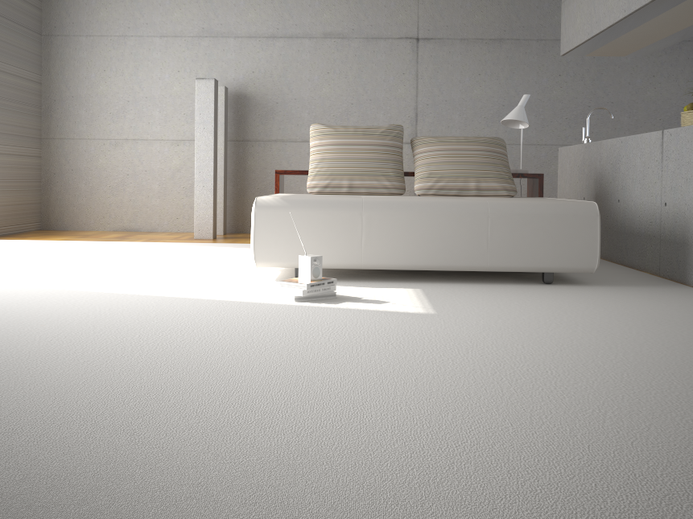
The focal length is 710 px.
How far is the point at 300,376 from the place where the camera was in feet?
7.54

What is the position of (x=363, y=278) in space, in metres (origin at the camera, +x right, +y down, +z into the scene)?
(0.11, 0.12, 4.61)

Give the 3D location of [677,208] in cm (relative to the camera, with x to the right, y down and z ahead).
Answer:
(217, -34, 470)

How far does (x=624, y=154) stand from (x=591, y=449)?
14.3 feet

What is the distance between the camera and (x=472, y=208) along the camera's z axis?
14.4 feet

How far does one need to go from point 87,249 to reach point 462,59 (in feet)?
15.4

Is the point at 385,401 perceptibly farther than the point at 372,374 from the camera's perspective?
No

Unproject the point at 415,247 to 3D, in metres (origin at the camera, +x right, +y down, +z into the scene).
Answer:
(0.43, -0.08, 4.39)

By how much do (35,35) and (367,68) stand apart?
3.88 metres

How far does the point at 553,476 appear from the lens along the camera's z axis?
5.14ft

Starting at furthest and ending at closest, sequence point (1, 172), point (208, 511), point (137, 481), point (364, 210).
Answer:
point (1, 172)
point (364, 210)
point (137, 481)
point (208, 511)

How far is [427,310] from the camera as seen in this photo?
350cm

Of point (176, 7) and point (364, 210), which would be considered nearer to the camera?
point (364, 210)

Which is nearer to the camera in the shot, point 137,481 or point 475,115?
point 137,481

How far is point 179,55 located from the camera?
8.18m

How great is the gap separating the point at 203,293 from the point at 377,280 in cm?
117

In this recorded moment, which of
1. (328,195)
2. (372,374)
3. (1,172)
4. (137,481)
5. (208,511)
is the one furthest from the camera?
(1,172)

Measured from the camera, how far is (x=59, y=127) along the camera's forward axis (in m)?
8.29

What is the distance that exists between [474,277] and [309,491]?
11.3ft

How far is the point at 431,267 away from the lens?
442 centimetres

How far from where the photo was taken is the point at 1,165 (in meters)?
7.38

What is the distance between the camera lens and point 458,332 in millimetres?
3013

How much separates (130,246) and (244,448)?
5.18 meters
